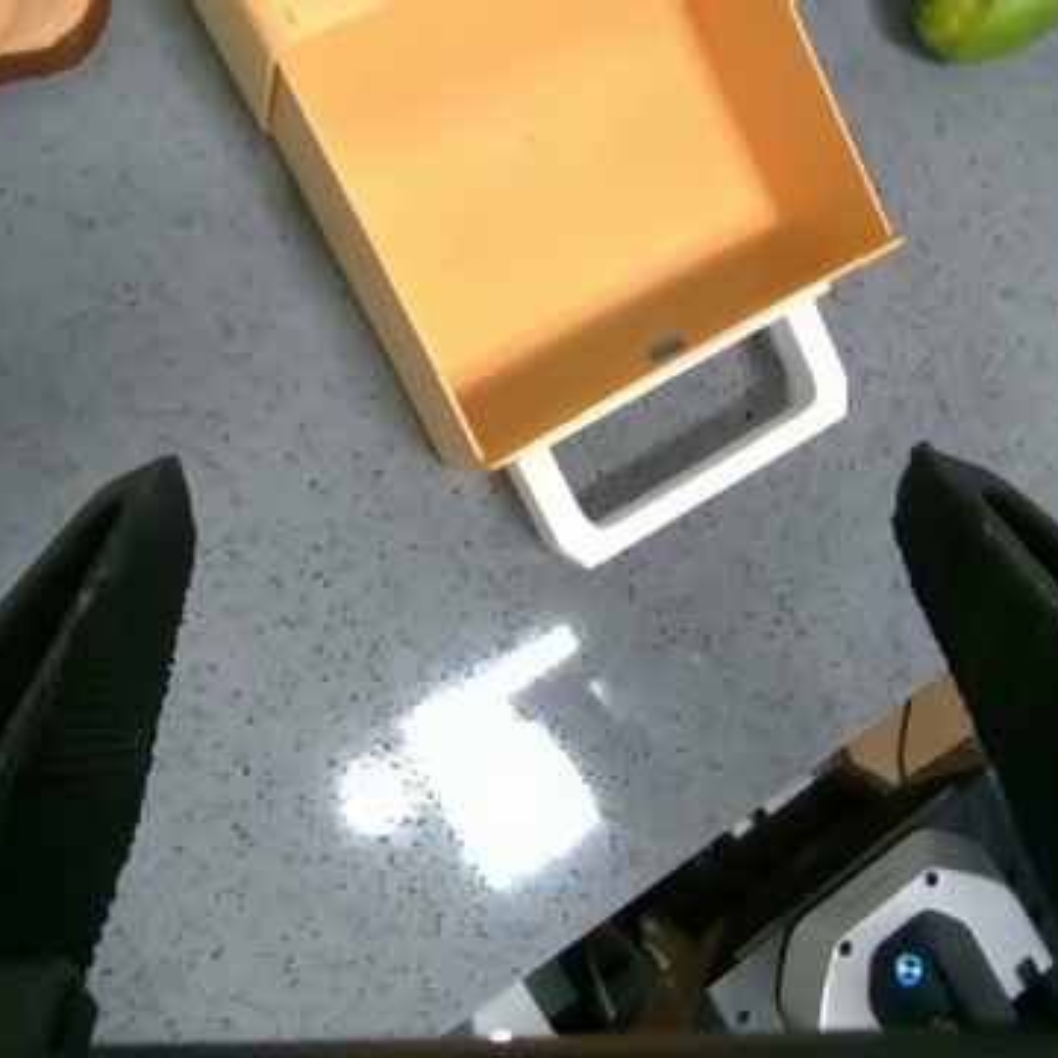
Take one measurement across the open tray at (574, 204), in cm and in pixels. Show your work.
Physical span ≈ 20.3 cm
Edge pixels: (359, 304), (816, 56)
Apparent span = √((816 − 359)² + (304 − 56)²) = 520 px
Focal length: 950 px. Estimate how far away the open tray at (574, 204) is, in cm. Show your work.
Depth = focal length × physical span / apparent span = 950 × 20.3 / 520 = 37.1 cm
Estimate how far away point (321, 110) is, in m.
0.370
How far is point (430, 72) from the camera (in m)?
0.383
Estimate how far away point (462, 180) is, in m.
0.393
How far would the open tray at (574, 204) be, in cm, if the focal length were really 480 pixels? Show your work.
Depth = focal length × physical span / apparent span = 480 × 20.3 / 520 = 18.7 cm
